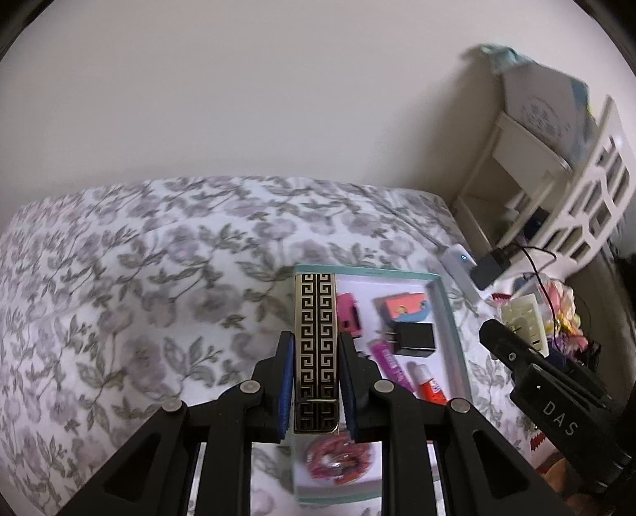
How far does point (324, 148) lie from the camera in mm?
495

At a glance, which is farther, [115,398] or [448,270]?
[448,270]

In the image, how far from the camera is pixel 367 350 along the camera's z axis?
0.995ft

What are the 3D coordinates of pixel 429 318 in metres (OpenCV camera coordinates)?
(0.168, 0.089, 0.348)

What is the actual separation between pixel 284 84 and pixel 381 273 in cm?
37.7

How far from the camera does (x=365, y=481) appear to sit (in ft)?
0.64

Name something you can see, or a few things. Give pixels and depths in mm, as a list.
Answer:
- key-pattern lighter [315,354]: 106 mm
- teal tray [446,312]: 339 mm

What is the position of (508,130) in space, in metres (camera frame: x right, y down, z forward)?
(0.430, -0.298, 0.401)

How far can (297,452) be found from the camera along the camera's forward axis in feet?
0.70

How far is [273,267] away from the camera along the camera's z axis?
14.31 inches

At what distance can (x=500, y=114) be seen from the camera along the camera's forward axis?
1.348 feet

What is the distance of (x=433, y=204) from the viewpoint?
1.799ft

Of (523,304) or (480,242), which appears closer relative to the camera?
(523,304)

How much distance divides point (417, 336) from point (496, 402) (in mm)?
191

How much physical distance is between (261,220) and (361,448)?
14.24 inches

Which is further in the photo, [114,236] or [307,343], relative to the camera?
[114,236]

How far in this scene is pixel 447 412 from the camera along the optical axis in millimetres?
60

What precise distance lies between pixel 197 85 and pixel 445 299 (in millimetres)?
566
